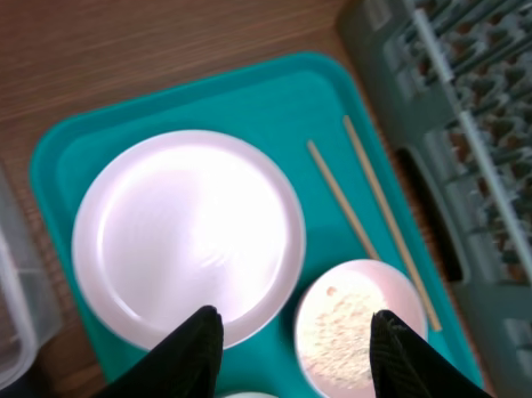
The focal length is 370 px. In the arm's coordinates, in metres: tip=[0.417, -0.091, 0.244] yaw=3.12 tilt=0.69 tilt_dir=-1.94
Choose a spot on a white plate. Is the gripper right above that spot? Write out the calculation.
White plate: pixel (188, 227)
Going straight down, the gripper lands at: (218, 282)
Offset right in the picture ~ -0.027 m
Offset up in the picture ~ 0.046 m
Picture right, in the arm's axes = (cos(yaw), sin(yaw)) = (cos(3.12), sin(3.12)) = (-1.000, 0.022)
Picture up, in the arm's axes = (-sin(yaw), cos(yaw)) = (-0.022, -1.000)
Move = offset right * picture right + offset up * picture up = -0.027 * (-1.000, 0.022) + 0.046 * (-0.022, -1.000) = (0.026, -0.047) m
Goal = tip + move = (0.417, -0.091) + (0.026, -0.047) = (0.443, -0.138) m
Length of the move = sqrt(0.026**2 + (-0.047)**2) = 0.054 m
Lined up (within 0.02 m)? 0.054 >= 0.02, so no
